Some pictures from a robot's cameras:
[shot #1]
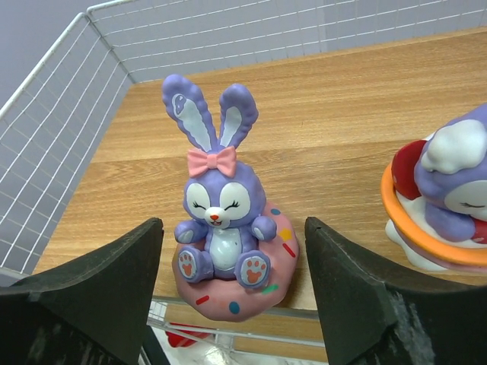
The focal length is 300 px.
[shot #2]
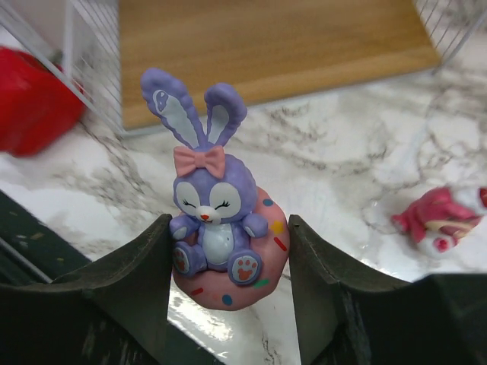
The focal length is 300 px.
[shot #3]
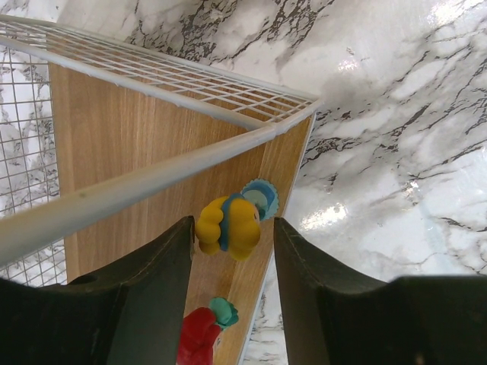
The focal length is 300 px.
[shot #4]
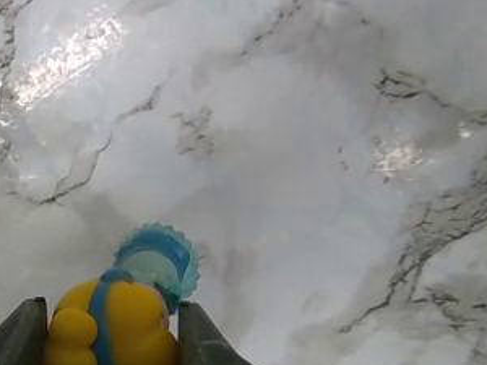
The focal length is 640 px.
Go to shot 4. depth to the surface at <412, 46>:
199 mm.
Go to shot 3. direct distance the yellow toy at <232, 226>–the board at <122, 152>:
118 mm.
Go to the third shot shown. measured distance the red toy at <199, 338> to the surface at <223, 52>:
172 mm.
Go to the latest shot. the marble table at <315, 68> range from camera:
199 mm.
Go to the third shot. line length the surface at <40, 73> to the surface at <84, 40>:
84 mm.
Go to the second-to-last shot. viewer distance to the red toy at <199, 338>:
182 mm.
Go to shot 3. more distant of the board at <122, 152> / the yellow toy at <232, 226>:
The board.
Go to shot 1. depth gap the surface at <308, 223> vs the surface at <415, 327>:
83 mm.
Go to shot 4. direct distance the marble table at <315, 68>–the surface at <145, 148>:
57 mm.
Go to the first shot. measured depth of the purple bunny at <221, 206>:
124 mm.
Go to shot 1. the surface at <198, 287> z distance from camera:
130 mm.
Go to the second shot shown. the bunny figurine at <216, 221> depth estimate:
123 mm.
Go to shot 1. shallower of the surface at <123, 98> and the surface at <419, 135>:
The surface at <419, 135>.
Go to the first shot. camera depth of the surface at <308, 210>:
160 mm.
